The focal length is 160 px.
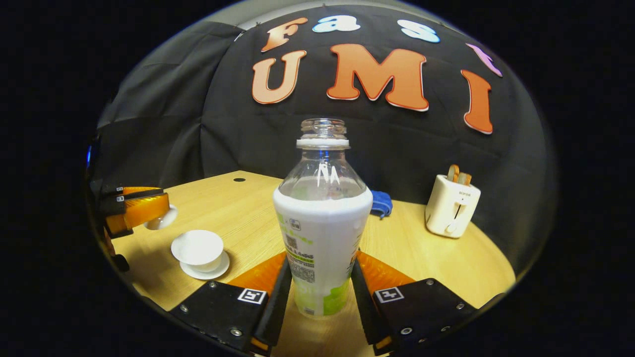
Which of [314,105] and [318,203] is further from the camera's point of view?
[314,105]

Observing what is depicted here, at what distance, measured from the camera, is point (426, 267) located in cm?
20.0

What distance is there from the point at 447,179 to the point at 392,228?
9.55 inches

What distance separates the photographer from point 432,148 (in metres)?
0.39

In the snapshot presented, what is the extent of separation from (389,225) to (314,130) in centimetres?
36.4

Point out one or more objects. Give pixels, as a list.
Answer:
- white teacup lid [163,220]
- uncapped clear plastic water bottle [322,218]
- open white teacup [197,248]

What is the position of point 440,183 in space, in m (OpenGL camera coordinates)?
(0.318, -0.003, -0.330)

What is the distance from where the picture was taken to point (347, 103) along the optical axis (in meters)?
0.45

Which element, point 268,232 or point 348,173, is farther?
point 268,232

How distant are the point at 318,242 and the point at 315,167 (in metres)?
0.04

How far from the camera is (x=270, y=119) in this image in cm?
58.4

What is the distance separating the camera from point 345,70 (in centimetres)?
40.2

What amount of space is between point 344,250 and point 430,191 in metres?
0.52

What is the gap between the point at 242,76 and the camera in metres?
0.54

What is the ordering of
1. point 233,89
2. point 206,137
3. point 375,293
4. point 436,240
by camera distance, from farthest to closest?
point 206,137 > point 233,89 > point 436,240 > point 375,293

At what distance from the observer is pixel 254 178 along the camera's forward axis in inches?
24.82

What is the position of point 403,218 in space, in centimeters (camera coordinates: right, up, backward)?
(23.8, -11.6, -39.6)

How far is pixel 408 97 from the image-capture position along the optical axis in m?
0.36
